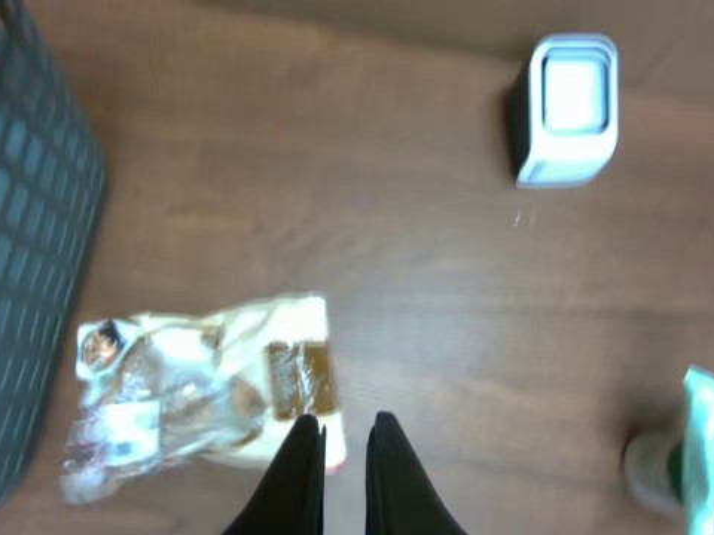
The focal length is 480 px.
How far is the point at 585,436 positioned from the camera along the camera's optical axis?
0.474 metres

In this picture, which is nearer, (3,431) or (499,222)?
(3,431)

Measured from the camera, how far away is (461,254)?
0.507 m

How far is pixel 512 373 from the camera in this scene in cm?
48.2

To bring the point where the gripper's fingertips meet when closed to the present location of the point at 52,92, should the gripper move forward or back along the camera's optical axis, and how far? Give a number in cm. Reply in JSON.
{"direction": "forward", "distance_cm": 23.4}

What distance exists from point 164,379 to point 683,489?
0.435 meters

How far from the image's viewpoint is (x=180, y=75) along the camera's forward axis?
525mm

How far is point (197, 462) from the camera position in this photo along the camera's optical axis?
42.9 cm

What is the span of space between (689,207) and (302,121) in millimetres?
444

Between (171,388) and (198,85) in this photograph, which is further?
(198,85)

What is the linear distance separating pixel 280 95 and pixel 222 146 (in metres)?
0.087

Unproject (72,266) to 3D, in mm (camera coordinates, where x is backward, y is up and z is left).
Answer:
(-411, 1, 248)

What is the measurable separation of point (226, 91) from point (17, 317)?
0.317 meters

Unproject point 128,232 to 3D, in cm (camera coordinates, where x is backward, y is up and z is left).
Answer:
(-47.3, 3.5, 22.8)

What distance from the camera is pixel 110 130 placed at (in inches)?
19.65

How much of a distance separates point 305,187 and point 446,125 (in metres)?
0.176

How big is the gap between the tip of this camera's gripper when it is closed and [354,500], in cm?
38.4

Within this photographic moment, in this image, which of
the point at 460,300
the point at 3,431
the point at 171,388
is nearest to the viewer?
the point at 3,431

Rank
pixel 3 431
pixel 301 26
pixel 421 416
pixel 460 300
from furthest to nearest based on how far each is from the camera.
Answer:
pixel 301 26
pixel 460 300
pixel 421 416
pixel 3 431

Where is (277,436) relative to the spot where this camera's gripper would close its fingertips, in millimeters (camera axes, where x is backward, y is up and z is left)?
(-328, -115, 66)

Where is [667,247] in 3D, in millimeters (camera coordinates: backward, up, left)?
(-535, 22, -338)

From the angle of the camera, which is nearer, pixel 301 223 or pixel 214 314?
pixel 214 314

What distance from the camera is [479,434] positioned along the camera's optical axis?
18.23 inches

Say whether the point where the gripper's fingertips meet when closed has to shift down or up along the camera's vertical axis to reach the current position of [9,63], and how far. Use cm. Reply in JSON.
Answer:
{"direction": "up", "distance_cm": 15.4}

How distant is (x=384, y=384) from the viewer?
1.526 feet

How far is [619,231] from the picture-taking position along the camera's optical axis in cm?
53.4

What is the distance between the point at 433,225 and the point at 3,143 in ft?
1.228
